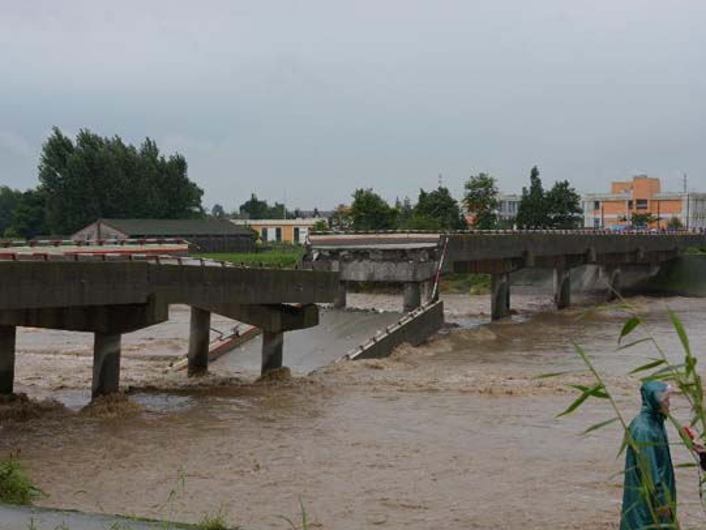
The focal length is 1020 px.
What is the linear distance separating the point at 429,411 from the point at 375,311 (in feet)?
64.2

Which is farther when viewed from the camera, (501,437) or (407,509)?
(501,437)

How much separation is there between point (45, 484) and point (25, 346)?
2292cm

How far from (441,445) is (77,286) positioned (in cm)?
806

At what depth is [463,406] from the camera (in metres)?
23.1

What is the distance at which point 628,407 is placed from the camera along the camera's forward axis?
73.4 ft

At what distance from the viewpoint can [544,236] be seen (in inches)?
2076

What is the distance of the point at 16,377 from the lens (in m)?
28.3

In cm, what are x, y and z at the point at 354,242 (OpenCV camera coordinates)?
(7, -116, 5188)

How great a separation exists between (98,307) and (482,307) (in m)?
38.1

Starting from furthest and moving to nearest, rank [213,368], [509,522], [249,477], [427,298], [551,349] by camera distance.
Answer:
[427,298] → [551,349] → [213,368] → [249,477] → [509,522]

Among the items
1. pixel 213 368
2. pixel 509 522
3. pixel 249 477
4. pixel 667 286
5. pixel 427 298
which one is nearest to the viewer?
pixel 509 522

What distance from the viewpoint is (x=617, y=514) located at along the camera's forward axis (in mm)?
13092

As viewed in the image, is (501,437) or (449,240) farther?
(449,240)

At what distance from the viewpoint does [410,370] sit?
30741 millimetres

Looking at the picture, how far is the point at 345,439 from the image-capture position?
760 inches

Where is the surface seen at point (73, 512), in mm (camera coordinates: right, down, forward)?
(-2343, 2075, 8588)

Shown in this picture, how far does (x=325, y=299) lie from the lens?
98.7 feet

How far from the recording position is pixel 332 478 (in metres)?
15.8

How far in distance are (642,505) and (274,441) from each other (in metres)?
12.5

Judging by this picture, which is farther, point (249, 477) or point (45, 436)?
point (45, 436)

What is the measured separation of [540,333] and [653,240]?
29066 millimetres

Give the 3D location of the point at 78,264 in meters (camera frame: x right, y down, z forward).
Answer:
(-5.57, -0.01, 20.84)
